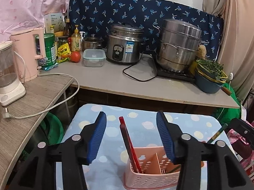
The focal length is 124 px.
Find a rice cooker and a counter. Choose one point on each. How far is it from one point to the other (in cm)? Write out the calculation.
Rice cooker: pixel (124, 44), depth ≈ 76.3 cm
Counter: pixel (130, 81), depth ≈ 67.1 cm
Difference in the image plane ≈ 24.0 cm
Depth difference = 76.3 - 67.1 = 9.2 cm
Straight-line distance = sqrt(difference in the image plane^2 + depth difference^2) = sqrt(24.0^2 + 9.2^2) = 25.7 cm
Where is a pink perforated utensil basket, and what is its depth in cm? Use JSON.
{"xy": [151, 175], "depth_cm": 16.9}
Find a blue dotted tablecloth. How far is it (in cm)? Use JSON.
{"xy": [146, 123], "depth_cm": 46.9}
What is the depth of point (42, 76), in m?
0.520
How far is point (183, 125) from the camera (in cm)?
47.2
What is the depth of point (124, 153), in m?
0.339
